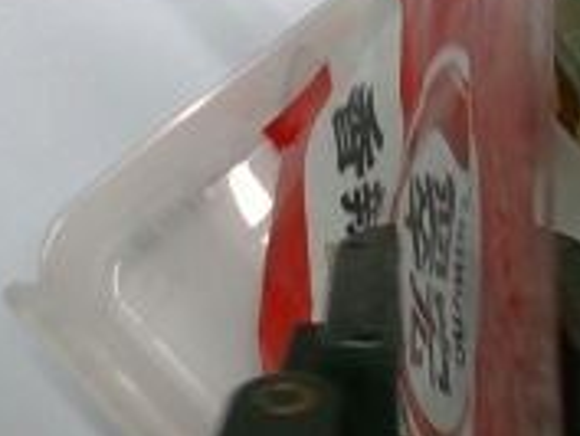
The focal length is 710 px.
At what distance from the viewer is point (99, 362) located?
0.909ft

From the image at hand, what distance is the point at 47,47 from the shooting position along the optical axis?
1.004ft

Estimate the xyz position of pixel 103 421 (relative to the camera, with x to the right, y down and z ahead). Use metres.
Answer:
(-0.067, 0.075, 0.272)

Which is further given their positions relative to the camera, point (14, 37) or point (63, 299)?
point (14, 37)

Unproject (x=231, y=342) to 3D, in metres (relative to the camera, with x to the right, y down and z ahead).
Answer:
(-0.022, 0.049, 0.283)

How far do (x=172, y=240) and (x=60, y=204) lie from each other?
44 millimetres

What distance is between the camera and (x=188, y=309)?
0.28 m

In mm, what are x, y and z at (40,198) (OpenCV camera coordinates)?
(-94, -7, 292)

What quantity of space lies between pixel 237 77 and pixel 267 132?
0.084 feet

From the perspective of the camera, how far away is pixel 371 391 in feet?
0.25

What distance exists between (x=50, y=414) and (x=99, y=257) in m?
0.06

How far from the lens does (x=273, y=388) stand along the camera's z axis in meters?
0.07

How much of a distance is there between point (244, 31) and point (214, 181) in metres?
0.07

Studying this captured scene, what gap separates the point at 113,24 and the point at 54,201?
78 millimetres

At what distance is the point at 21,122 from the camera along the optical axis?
298mm

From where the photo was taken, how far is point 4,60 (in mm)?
303

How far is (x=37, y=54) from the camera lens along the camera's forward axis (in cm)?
30.5

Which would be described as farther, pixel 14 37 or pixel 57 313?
pixel 14 37

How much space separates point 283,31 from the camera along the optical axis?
31.6 centimetres
